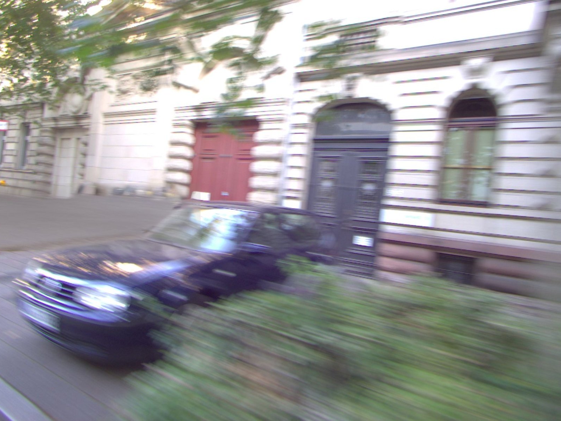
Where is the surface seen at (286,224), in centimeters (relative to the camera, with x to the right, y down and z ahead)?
(8, 17, 434)

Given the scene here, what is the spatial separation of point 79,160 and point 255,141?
8128 millimetres

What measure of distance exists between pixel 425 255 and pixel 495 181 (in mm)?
1987

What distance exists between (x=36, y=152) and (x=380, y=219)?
1551cm

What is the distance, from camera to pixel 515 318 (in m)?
5.59

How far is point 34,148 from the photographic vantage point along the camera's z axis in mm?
16378

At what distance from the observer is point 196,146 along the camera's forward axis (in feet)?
36.6

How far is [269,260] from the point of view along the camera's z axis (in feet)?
12.6

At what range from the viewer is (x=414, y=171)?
7282 millimetres

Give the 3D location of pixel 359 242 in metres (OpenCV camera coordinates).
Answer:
(1.90, 0.74, 8.17)

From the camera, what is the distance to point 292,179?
886 cm

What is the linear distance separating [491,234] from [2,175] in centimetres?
2131

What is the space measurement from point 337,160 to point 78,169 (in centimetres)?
1141

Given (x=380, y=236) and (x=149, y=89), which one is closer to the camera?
(x=149, y=89)

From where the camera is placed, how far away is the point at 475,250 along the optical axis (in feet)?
21.4

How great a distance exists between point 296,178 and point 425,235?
11.0ft

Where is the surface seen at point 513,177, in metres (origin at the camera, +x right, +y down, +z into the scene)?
(4.36, -0.59, 6.31)

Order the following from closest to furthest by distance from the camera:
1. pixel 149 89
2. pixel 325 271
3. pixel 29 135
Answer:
pixel 149 89 < pixel 325 271 < pixel 29 135

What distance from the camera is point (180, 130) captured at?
11.2 metres

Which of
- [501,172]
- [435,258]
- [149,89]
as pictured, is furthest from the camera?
[435,258]

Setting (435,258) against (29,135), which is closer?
(435,258)

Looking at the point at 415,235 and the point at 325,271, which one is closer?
the point at 325,271

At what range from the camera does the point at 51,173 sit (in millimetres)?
15780
